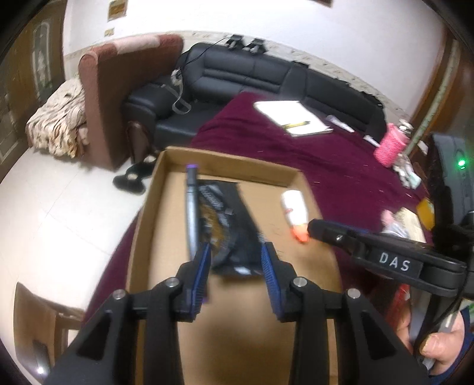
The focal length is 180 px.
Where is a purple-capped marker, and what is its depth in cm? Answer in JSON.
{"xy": [192, 207], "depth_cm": 17.6}
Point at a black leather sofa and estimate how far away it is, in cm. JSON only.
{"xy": [266, 77], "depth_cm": 111.8}
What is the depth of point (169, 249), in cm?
18.1
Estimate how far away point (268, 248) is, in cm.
10.7
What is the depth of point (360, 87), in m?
1.132
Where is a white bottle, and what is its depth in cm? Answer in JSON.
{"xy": [294, 208], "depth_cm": 23.3}
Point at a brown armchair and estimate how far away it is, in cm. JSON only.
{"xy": [118, 88], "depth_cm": 78.4}
